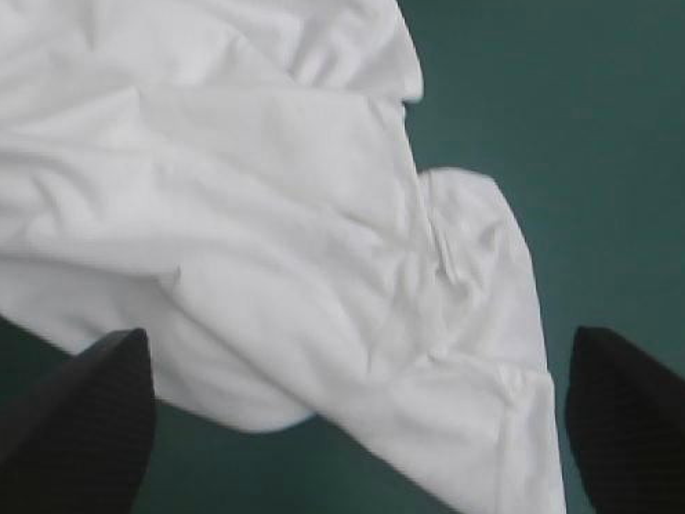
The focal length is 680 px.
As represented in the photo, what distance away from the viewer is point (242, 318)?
328mm

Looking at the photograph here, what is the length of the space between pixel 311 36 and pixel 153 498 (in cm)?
23.3

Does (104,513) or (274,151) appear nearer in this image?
(104,513)

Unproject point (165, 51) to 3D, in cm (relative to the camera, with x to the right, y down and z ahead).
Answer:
(-8.6, -9.9, 32.3)

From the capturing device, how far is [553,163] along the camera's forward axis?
1.157 ft

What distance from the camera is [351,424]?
0.330m

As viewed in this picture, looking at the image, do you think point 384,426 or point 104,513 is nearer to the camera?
point 104,513

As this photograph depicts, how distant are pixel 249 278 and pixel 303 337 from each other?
0.039m

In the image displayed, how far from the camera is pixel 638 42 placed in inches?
14.16

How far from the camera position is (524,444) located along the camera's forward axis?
344 mm

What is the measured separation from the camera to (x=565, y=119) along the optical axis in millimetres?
354

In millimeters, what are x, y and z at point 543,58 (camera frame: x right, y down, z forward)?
(107, -105, 355)

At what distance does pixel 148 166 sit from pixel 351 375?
137mm

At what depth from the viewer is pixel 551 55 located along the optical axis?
355 millimetres

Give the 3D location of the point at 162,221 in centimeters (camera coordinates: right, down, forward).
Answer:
(-8.2, -1.6, 31.0)

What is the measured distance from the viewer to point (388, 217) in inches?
13.32

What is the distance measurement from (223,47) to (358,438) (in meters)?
0.199

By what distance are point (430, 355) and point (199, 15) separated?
0.202m

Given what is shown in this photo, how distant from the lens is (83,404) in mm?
97

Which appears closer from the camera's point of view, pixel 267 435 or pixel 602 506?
pixel 602 506

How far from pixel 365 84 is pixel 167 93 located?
9.7 centimetres
